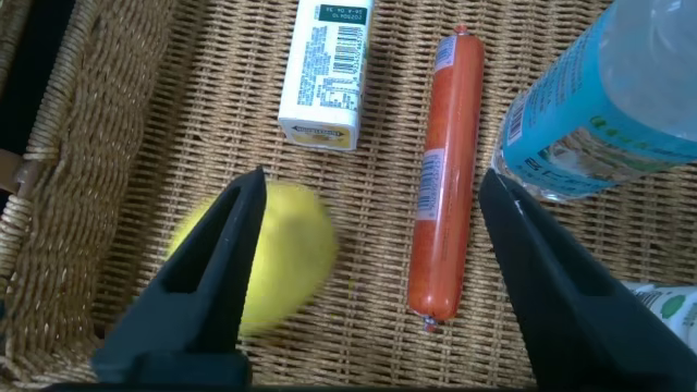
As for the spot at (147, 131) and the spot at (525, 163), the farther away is the spot at (147, 131).
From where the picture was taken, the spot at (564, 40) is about 23.5cm away.
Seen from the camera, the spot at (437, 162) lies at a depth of 19.6cm.
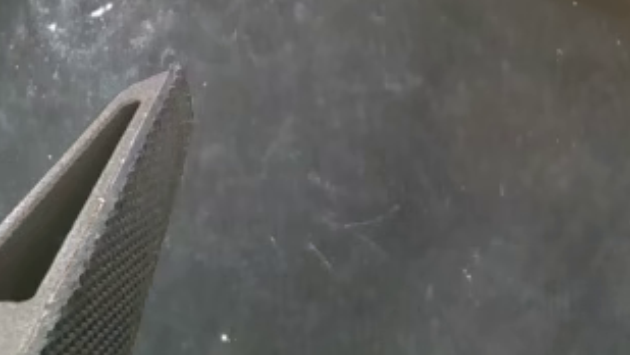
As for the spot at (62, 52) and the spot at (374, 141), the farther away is the spot at (62, 52).
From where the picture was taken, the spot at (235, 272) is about 29.2cm away.
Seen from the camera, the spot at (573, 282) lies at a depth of 25.1cm.
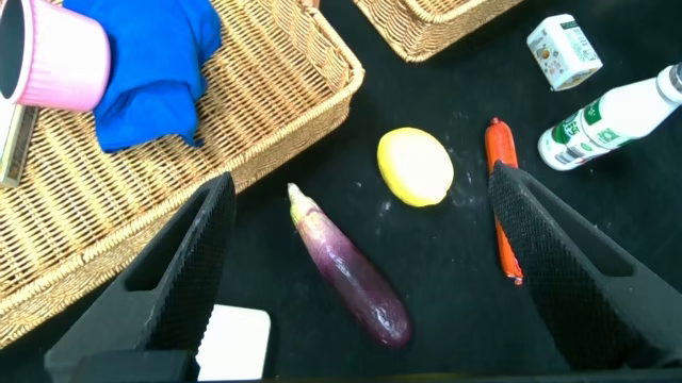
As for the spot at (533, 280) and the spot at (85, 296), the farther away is the spot at (85, 296).
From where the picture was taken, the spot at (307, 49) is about 36.1cm away.
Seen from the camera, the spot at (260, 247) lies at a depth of 32.2cm.
